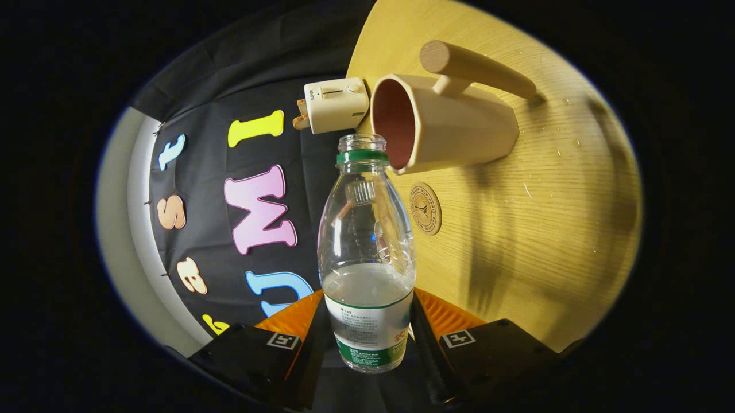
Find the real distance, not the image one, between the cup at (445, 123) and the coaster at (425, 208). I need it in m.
0.240 meters
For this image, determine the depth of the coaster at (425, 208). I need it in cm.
32.3 centimeters
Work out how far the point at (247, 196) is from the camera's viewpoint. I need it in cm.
63.7 centimeters
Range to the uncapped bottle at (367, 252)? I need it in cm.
9.7 centimeters
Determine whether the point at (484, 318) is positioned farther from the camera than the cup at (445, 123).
yep
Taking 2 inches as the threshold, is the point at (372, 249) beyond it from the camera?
yep
